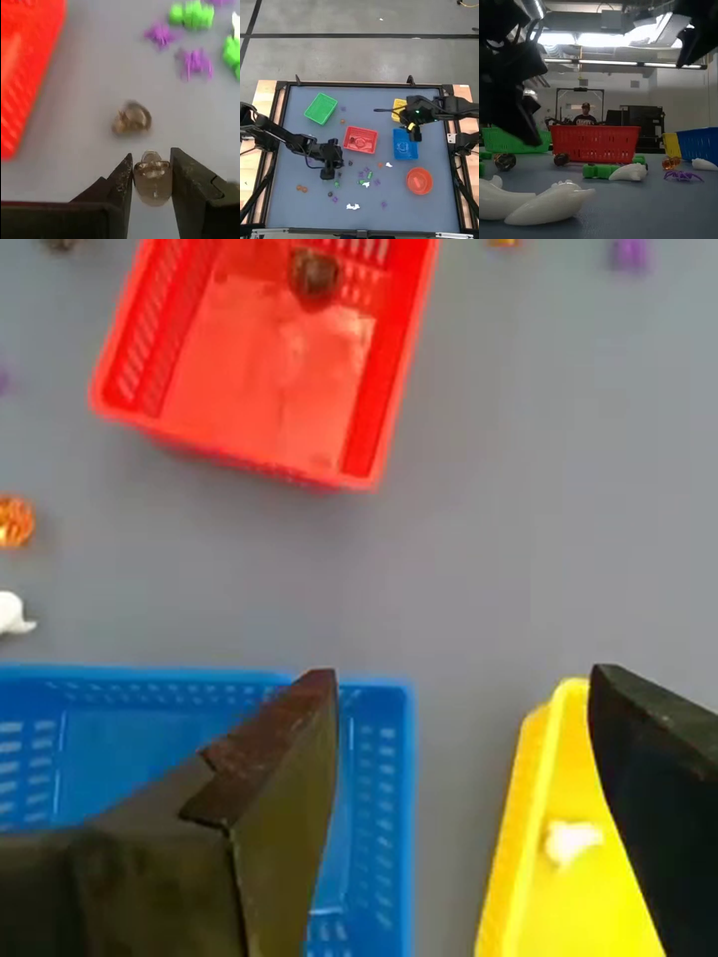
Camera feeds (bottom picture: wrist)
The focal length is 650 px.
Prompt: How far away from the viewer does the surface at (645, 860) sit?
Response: 84 millimetres

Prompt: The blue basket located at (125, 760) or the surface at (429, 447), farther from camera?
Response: The surface at (429, 447)

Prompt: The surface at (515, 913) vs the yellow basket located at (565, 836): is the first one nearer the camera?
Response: Yes

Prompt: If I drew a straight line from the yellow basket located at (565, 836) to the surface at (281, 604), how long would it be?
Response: 168 millimetres

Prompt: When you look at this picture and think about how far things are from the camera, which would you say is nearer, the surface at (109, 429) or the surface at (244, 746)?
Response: The surface at (244, 746)

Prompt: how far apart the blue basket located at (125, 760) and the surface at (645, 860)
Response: 238 millimetres

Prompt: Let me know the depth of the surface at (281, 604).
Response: 300 millimetres

